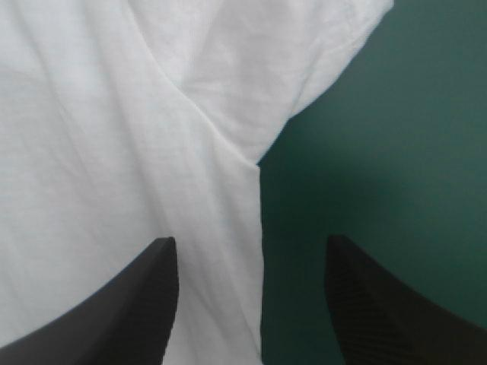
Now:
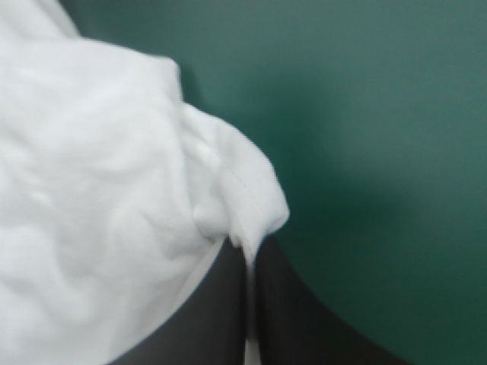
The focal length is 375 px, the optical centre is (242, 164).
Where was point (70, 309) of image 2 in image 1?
out of view
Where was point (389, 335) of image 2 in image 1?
out of view
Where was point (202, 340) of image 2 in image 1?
on the gripper
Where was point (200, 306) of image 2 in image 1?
on the gripper
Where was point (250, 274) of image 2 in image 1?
on the gripper
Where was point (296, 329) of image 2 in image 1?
on the gripper
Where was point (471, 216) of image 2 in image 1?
out of view
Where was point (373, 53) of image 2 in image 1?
out of view
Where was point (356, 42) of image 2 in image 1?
out of view
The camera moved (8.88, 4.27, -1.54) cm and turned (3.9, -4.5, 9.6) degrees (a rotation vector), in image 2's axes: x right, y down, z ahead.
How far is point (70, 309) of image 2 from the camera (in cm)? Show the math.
In image 1: out of view, so can't triangulate
Depth by eye ≈ 16.3 cm
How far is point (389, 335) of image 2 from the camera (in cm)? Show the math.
In image 1: out of view, so can't triangulate
Depth by eye ≈ 16.6 cm
